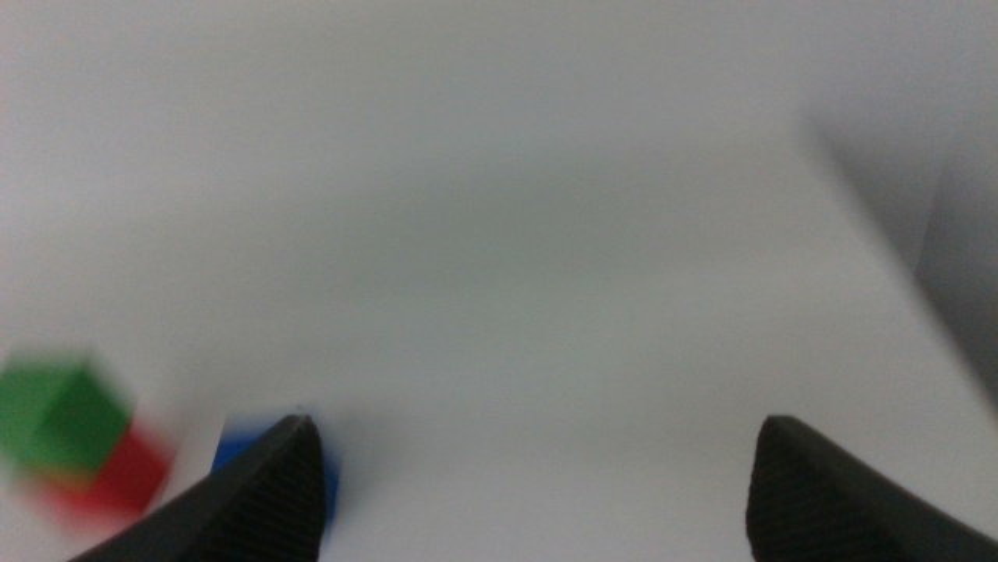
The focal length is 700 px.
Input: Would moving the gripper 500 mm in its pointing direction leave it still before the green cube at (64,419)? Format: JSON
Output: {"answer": false}
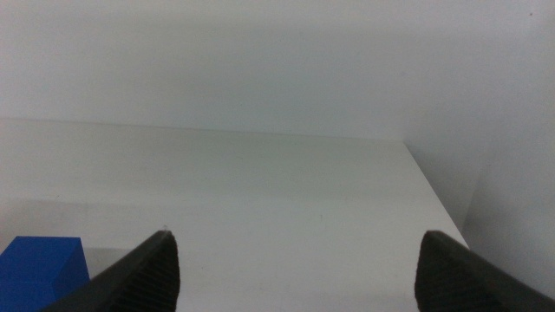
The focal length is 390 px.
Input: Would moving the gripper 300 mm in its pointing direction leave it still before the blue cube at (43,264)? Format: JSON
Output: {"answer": false}
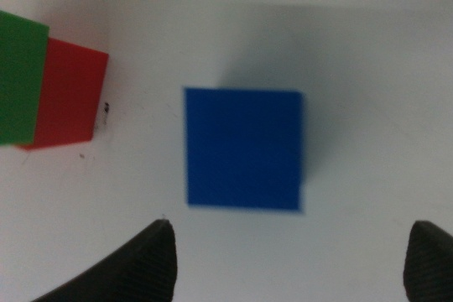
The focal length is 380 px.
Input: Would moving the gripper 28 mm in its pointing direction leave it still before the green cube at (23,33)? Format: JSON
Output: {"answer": true}
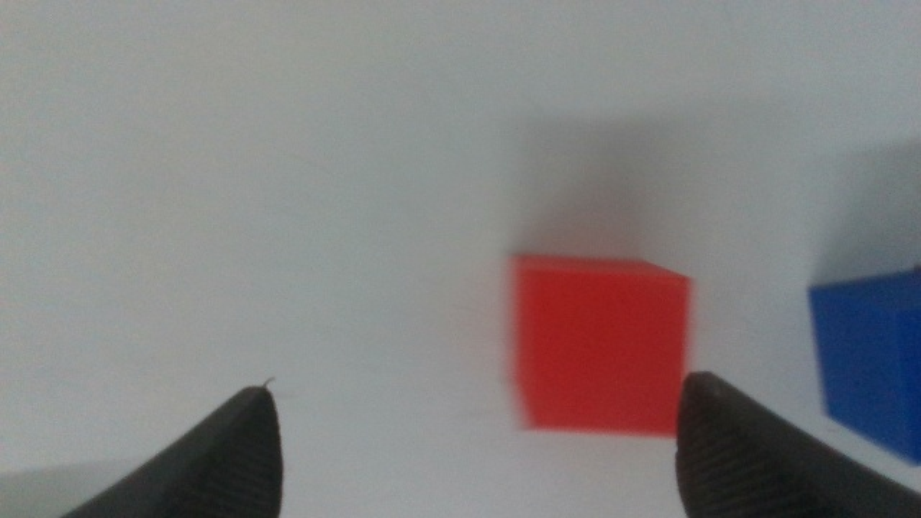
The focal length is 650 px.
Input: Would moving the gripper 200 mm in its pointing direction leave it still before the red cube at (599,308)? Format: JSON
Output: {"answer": false}
